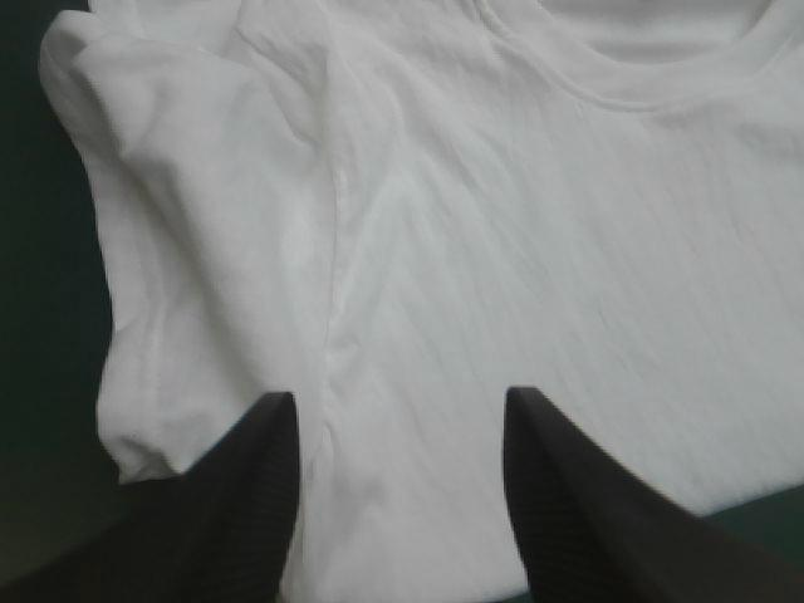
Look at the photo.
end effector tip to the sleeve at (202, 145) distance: 14.0 cm
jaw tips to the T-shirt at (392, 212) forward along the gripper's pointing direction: 15.6 cm
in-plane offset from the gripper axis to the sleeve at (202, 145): 6.8 cm left, 3.6 cm up
